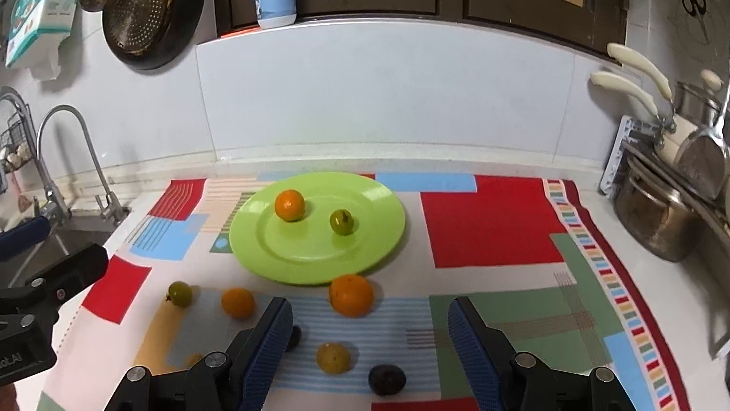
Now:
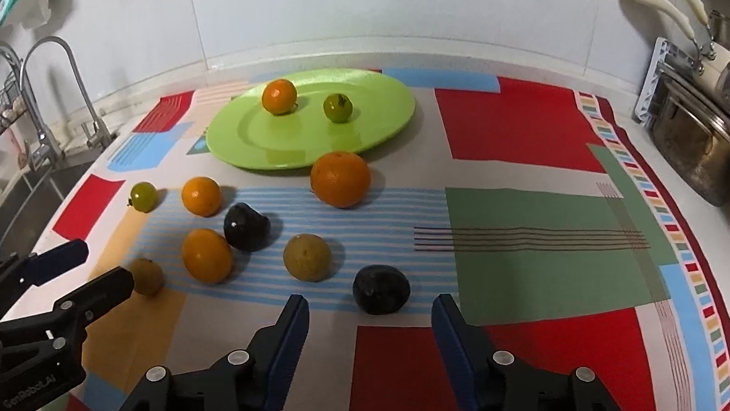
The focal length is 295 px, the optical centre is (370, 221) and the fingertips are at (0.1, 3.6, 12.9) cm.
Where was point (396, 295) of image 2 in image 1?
[397, 383]
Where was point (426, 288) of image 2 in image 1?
[417, 375]
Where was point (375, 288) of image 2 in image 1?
[383, 379]
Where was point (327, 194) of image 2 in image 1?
[343, 310]
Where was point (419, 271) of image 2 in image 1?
[411, 363]
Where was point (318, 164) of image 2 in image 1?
[336, 287]
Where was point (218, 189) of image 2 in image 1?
[253, 300]
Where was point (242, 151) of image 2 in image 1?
[264, 260]
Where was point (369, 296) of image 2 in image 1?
[379, 384]
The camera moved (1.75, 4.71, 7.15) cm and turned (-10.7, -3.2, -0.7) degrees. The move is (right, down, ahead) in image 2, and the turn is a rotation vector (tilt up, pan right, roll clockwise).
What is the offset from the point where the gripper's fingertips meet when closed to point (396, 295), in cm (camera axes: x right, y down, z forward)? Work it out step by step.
In image 1: (397, 383)
Lens distortion: too large to triangulate
Estimated depth ~ 14.0 cm
Right of the camera = (x - centre x) * depth / focal length = (396 - 370) * 14.0 / 295 = 1.2 cm
Down from the camera = (y - centre y) * depth / focal length = (295 - 221) * 14.0 / 295 = 3.5 cm
Offset = (right, down, depth) - fingertips = (1.2, 3.5, 14.0) - (0.1, 3.6, 12.9) = (1.1, -0.1, 1.1) cm
Between the fingers? maybe
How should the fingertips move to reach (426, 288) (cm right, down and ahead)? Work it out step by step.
In image 1: (417, 375)
Lens distortion: too large to triangulate
Estimated depth ~ 16.2 cm
Right of the camera ~ 3.2 cm
Down from the camera ~ 3.8 cm
Offset = (right, down, depth) - fingertips = (3.2, 3.8, 16.2) - (0.1, 3.6, 12.9) = (3.1, 0.2, 3.3) cm
Between the fingers? no
